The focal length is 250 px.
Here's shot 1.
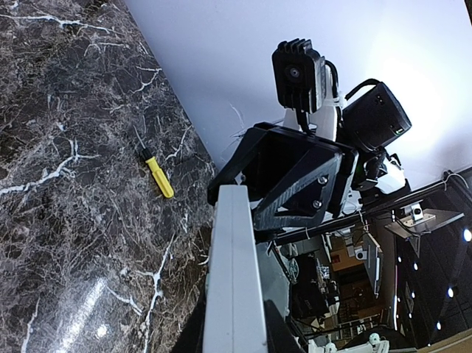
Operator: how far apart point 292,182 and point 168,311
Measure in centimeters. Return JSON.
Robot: {"result_cm": 32.0}
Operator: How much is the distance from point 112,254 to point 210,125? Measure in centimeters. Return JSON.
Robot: {"result_cm": 51.3}
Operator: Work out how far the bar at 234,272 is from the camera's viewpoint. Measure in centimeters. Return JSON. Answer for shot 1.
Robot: {"result_cm": 9.3}
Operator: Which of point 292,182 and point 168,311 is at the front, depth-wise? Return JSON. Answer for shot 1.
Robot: {"result": "point 292,182"}
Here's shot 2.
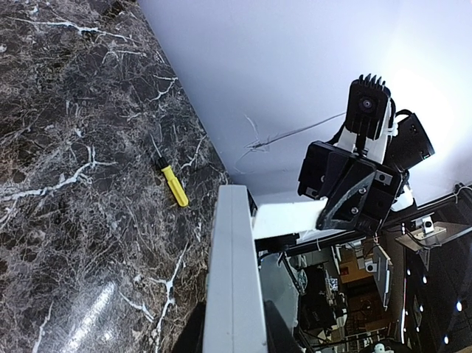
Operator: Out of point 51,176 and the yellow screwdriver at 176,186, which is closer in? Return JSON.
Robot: {"result": "point 51,176"}
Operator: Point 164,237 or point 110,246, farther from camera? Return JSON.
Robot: {"result": "point 164,237"}
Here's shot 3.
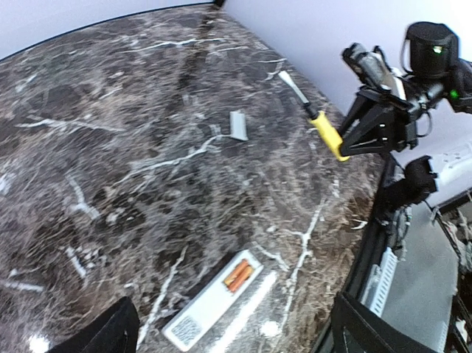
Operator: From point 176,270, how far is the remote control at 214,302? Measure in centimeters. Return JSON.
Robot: {"result_cm": 5.9}
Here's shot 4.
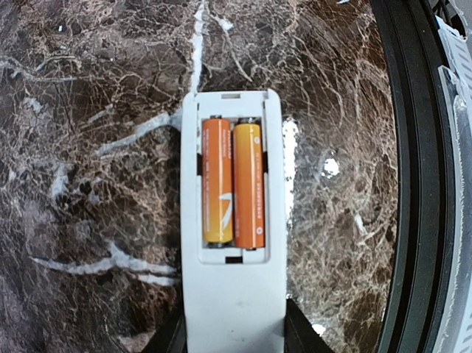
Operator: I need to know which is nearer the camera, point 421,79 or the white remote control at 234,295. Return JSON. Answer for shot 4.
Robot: {"result": "white remote control at 234,295"}
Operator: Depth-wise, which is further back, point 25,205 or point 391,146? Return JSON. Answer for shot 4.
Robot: {"result": "point 391,146"}
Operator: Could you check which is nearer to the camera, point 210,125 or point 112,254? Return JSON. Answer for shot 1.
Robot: {"result": "point 112,254"}
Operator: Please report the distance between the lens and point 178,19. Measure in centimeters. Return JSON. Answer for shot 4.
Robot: {"result_cm": 11.4}
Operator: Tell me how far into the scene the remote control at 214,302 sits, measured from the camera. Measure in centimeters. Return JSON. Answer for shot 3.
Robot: {"result_cm": 26.8}
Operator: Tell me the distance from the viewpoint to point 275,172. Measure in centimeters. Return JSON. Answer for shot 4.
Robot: {"result_cm": 8.6}
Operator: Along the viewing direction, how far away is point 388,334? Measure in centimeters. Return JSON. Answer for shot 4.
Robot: {"result_cm": 10.4}
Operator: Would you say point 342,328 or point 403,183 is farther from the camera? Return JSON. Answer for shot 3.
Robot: {"result": "point 403,183"}
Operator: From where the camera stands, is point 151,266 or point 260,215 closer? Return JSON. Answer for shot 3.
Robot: {"result": "point 151,266"}
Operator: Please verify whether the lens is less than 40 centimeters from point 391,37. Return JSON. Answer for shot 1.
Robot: {"result": false}
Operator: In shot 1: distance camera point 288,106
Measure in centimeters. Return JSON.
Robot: {"result_cm": 19.1}
